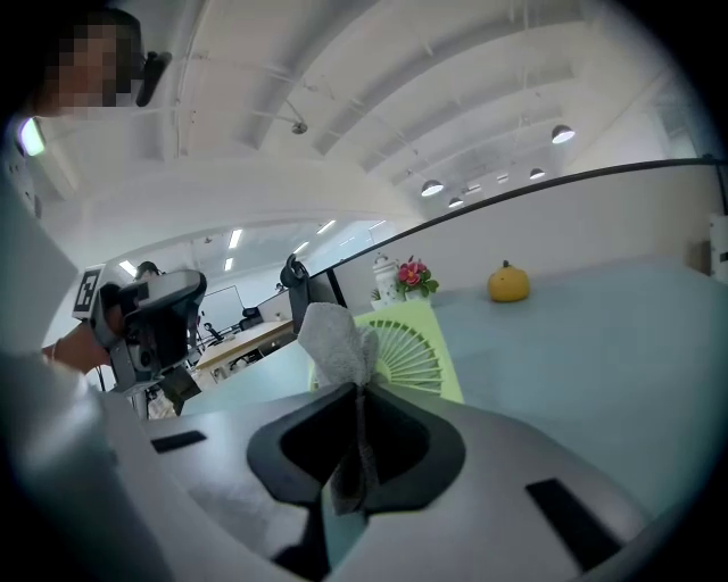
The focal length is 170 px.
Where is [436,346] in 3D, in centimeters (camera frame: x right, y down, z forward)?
(6.0, 4.4, 13.4)

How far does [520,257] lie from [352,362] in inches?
21.60

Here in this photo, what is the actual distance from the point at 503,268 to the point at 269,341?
1.311 m

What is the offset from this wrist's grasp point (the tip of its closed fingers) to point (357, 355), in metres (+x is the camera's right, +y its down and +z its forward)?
(0.002, -0.013, 0.001)

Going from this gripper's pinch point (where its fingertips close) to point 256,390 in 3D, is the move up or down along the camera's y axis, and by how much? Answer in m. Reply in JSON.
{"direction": "down", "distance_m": 0.162}

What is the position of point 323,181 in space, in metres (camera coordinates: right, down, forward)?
(-0.789, -2.178, 2.878)

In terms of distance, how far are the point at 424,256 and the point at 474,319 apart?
32.4 cm

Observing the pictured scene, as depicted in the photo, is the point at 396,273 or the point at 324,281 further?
the point at 324,281

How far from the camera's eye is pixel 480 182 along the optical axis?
3875 mm

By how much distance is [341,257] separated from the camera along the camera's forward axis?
5.399 meters

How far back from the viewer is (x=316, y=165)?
9.143 ft

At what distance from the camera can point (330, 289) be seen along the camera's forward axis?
919mm

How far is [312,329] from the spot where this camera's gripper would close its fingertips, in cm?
4.5

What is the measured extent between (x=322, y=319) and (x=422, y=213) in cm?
632.4

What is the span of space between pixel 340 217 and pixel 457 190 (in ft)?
12.858

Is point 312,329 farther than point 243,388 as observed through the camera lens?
No

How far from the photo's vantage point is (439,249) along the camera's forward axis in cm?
52.8

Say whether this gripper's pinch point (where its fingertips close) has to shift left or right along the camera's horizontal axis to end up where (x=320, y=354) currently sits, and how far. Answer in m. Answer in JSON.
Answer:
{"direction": "left", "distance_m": 0.024}

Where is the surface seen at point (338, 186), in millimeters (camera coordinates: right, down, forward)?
(-537, -2201, 3128)

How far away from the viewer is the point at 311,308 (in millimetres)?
128

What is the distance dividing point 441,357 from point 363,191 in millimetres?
4324

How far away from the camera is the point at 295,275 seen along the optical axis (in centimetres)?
88.9

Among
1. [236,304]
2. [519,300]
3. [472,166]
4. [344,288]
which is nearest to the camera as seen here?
[519,300]

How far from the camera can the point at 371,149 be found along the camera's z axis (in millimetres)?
3078

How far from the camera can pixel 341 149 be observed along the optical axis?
2879mm

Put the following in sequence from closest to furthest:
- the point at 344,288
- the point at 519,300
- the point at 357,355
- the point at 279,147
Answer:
the point at 357,355, the point at 519,300, the point at 344,288, the point at 279,147

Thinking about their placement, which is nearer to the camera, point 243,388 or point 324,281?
point 243,388
